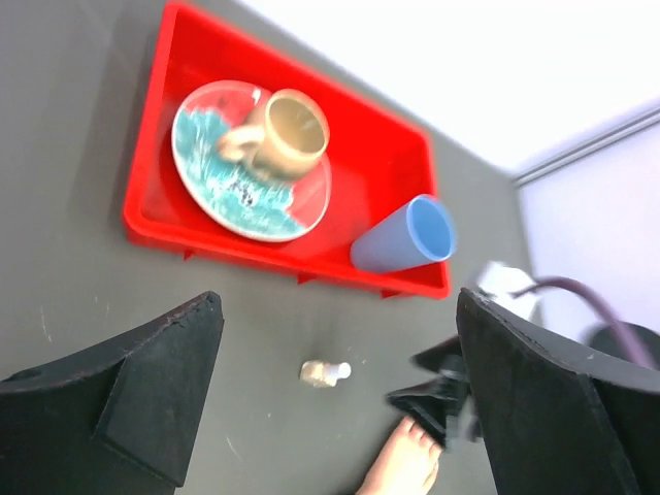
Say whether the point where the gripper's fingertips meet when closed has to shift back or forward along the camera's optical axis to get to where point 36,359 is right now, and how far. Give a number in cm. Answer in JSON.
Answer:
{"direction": "forward", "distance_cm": 18.6}

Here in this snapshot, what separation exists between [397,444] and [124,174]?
1.480 feet

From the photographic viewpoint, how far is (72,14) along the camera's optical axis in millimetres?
455

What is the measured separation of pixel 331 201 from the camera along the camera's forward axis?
603 millimetres

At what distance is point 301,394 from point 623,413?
1.469 ft

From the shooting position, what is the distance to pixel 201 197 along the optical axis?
0.446m

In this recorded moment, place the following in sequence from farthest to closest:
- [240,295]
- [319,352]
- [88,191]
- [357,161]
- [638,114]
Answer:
1. [638,114]
2. [357,161]
3. [319,352]
4. [240,295]
5. [88,191]

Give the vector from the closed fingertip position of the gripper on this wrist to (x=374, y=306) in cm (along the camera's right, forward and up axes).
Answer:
(5.7, 44.3, -6.7)

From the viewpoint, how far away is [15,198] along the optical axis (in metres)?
0.363

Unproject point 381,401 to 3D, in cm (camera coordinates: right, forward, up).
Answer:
(6.2, 54.2, -20.7)

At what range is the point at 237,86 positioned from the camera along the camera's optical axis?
530mm

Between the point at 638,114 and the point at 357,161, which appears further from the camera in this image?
the point at 638,114

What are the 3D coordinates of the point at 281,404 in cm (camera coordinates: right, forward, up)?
(-6.2, 45.5, -17.7)

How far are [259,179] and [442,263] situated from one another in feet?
0.957

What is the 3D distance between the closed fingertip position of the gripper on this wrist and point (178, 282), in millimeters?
327

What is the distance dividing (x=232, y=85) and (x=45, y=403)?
531mm

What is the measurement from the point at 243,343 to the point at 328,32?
21.91 inches

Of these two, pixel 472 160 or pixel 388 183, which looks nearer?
pixel 388 183

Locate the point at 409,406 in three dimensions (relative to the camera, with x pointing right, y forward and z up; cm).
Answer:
(7.2, 38.7, -15.3)

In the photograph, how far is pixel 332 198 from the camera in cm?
60.7

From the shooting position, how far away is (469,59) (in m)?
0.753

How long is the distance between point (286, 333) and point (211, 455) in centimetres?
15.2

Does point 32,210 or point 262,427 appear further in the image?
point 262,427

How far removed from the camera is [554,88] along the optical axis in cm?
81.4

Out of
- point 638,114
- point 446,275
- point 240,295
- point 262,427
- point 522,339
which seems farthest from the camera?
point 638,114

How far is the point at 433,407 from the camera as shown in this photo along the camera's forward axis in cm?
36.3

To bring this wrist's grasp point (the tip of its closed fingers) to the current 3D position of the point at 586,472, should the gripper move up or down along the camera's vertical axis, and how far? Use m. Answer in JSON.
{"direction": "down", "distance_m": 0.021}
